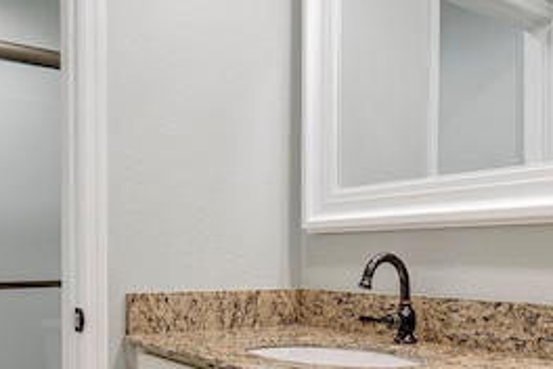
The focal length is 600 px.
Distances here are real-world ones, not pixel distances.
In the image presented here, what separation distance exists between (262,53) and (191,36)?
0.75 feet

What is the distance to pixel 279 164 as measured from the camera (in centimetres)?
173

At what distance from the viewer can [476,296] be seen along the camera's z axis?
1.35m

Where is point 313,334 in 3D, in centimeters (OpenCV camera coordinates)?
(9, 38, 150)

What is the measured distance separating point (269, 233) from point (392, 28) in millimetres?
606

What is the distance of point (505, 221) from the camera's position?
130 centimetres

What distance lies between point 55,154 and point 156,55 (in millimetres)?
1523

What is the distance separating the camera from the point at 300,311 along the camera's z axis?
5.58 ft

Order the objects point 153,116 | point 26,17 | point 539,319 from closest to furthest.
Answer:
point 539,319 < point 153,116 < point 26,17

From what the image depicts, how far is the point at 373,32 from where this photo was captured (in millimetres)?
1667

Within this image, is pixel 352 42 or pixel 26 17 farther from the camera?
pixel 26 17

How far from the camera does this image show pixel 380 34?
1658 mm

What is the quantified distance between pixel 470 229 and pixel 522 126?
0.76ft

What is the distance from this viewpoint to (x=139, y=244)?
1.42m

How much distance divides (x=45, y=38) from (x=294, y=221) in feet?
6.26

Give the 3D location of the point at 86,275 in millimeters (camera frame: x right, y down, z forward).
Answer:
(-437, 209, 1322)

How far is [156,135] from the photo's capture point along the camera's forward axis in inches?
58.3

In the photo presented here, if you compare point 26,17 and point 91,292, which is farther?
point 26,17

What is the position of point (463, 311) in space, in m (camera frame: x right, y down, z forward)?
(0.39, 0.28, 1.34)

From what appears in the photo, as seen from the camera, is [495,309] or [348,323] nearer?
[495,309]

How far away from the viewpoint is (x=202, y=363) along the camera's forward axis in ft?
3.62

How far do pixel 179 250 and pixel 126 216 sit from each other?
0.54 ft

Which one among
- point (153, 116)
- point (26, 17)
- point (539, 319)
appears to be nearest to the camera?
point (539, 319)
